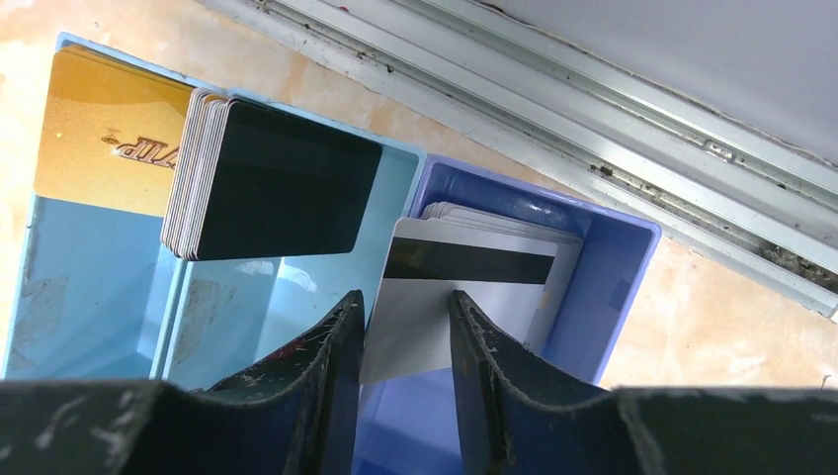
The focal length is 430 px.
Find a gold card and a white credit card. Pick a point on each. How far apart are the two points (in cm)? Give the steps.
Gold card: pixel (115, 116), depth ≈ 16.0 cm
White credit card: pixel (446, 256), depth ≈ 14.1 cm
Offset across the image ≈ 13.5 cm
Depth offset = 16.0 − 14.1 = 1.9 cm
Total distance = √(offset across the image² + depth offset²) = √(13.5² + 1.9²) = 13.6 cm
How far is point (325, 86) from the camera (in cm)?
21.5
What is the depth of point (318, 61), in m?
0.216
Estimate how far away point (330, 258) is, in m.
0.224
